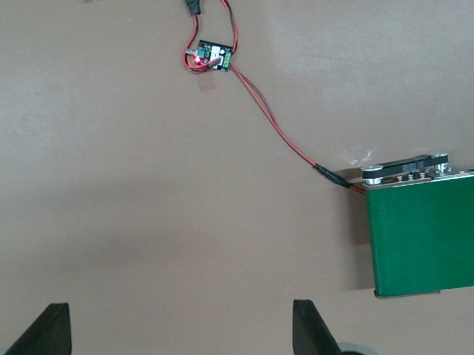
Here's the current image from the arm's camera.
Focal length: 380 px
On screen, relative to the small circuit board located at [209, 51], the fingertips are lower.
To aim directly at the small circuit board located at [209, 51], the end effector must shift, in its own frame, up.
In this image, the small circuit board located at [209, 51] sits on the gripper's right.
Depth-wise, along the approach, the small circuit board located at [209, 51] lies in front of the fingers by 39cm.
